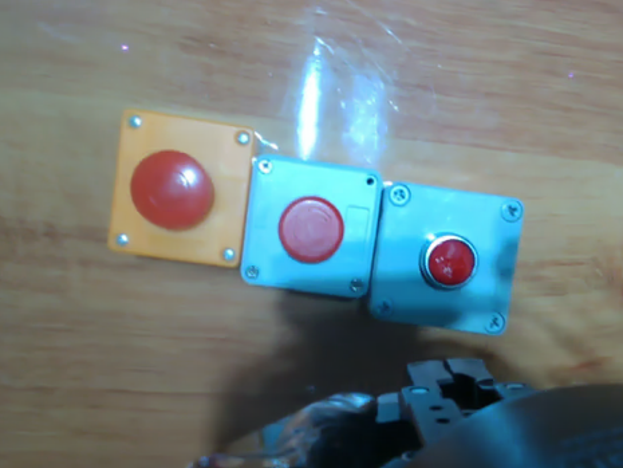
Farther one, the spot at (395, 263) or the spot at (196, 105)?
spot at (196, 105)
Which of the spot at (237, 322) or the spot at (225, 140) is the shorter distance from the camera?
spot at (225, 140)
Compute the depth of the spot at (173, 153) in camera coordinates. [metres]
0.316
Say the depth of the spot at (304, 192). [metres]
0.331
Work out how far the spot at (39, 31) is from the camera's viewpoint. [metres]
0.396
